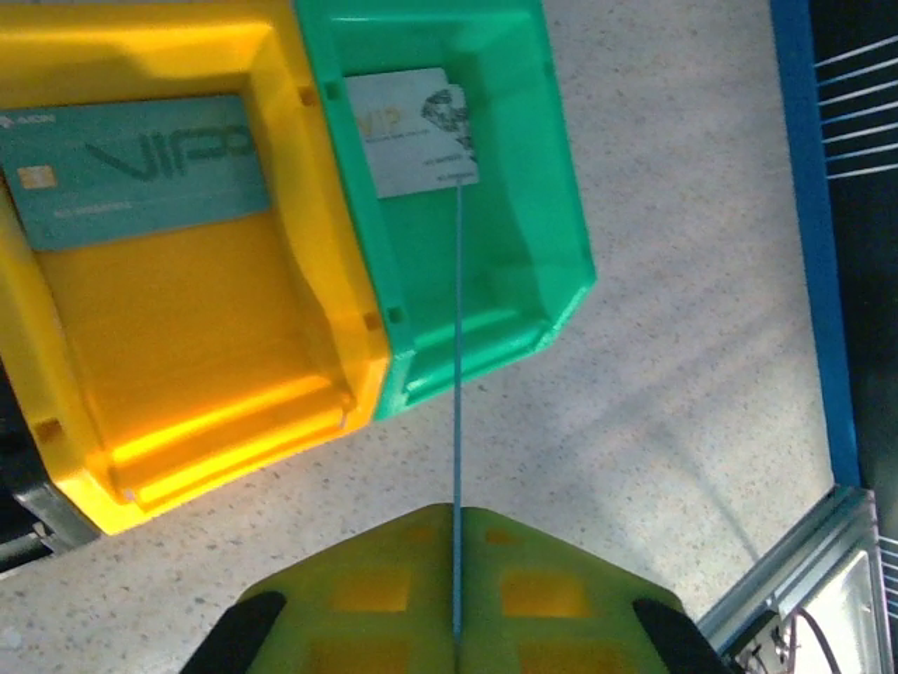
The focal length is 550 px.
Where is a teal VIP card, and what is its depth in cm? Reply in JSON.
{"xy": [107, 172], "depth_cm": 22.6}
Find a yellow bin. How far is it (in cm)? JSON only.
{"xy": [176, 361], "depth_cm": 25.2}
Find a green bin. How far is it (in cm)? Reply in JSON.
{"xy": [528, 259], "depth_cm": 30.7}
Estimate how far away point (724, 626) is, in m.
0.497
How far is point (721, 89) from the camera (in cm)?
45.1
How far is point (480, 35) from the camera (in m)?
0.262
